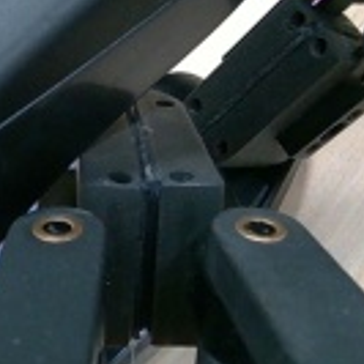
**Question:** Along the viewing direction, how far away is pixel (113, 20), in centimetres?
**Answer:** Maybe 6.6 centimetres.

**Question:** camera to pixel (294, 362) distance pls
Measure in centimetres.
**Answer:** Pixel (294, 362) sits about 5.6 centimetres away.

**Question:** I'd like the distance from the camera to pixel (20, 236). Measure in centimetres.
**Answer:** I'd say 6.8 centimetres.

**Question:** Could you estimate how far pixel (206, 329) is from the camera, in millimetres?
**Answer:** Around 84 millimetres.

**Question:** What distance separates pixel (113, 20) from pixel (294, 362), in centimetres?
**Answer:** 3.9 centimetres or so.

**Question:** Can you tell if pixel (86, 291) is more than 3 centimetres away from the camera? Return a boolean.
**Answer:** true

